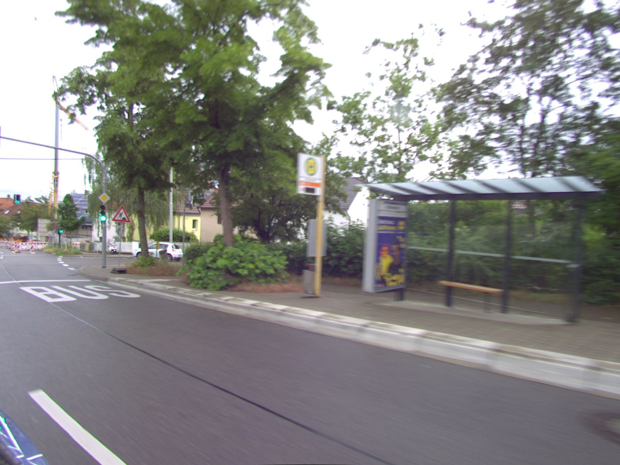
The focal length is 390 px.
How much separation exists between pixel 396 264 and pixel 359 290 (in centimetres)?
265

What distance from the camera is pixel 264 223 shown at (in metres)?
19.9

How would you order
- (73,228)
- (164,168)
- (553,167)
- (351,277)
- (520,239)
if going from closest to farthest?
1. (553,167)
2. (520,239)
3. (351,277)
4. (164,168)
5. (73,228)

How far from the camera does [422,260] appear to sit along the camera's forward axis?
11.8 meters

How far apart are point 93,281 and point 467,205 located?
15478 millimetres

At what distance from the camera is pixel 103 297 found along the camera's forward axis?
10.1 metres

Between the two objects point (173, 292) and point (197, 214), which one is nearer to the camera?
point (173, 292)

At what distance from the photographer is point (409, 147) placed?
59.3 ft

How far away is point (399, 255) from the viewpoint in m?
9.14

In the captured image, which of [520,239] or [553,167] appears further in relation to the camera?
[520,239]

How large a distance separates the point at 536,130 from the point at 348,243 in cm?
656

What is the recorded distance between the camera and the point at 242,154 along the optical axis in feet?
41.0

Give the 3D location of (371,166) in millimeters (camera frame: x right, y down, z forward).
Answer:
(2476, -2555, 15448)

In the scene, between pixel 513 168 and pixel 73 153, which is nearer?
pixel 513 168

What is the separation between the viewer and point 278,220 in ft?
74.1

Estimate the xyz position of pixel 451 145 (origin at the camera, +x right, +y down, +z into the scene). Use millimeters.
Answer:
(7132, -4250, 19514)

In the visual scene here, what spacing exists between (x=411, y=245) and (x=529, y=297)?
3.26m

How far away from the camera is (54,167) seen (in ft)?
192

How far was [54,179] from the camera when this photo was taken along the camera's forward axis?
58.5 metres

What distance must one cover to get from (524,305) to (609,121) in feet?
18.5

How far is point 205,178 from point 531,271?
10413mm

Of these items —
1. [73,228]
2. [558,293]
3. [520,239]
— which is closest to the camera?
[558,293]

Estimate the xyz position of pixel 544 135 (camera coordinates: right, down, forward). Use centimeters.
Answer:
(628, -252, 1034)
